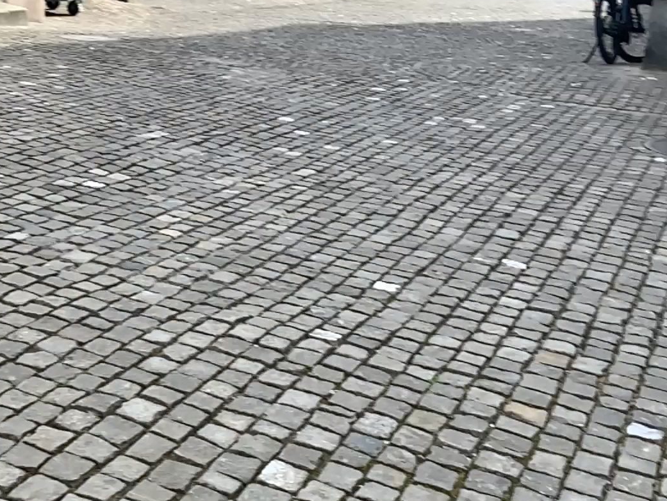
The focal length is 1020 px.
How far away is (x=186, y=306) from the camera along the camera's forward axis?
3540 mm

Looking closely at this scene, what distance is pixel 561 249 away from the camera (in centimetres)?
468

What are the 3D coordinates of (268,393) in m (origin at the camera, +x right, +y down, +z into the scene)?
(-0.19, 0.42, 3.00)

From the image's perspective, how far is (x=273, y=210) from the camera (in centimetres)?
478

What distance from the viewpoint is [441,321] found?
3.71 m

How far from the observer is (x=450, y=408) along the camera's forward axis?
3052mm

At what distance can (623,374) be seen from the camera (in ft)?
11.3

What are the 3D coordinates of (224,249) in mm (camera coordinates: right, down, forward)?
(-445, -5, 4183)

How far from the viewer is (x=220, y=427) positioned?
2.77 meters

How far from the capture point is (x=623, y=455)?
9.52 ft

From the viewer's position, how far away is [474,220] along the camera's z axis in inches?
196

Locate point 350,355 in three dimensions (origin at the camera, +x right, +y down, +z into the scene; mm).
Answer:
(51, 335, 3329)
